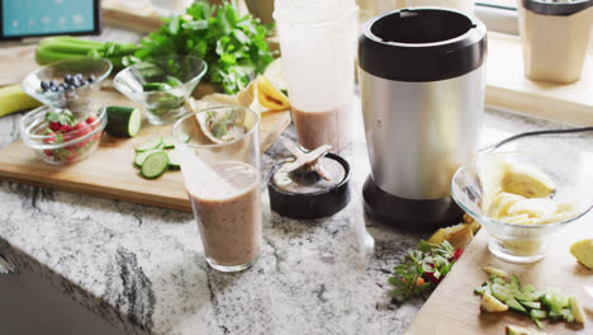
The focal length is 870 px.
Question: From this vantage point, how far off is the stainless steel blender? Measure in cm.
Answer: Close to 75.9 cm.

Question: How far away from the viewer does the tall glass of smoothie @ x=223, y=182 sit? Measure in cm.
Answer: 77.6 cm, roughly.

Question: Let me know the depth of the clear glass bowl @ x=167, y=93. Measure in cm.
Answer: I'd estimate 105.0 cm.

Question: Depth difference? the green vegetable @ x=81, y=50 vs. the spot at x=441, y=202. Measure in cm.
Answer: 41.6 cm.

Question: Tell me the distance between the camera and the spot at x=444, y=211. Measure in cm.
Answer: Estimated at 81.3 cm.

